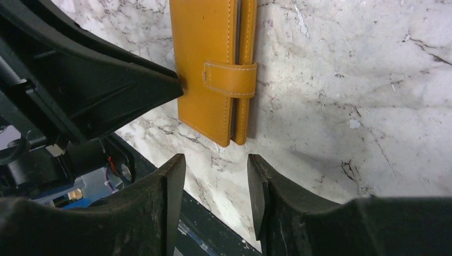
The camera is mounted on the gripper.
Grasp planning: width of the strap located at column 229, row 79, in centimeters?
2.1
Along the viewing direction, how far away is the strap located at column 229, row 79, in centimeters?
14.9
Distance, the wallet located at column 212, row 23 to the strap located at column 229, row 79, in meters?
0.036
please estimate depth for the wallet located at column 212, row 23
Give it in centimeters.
14.3
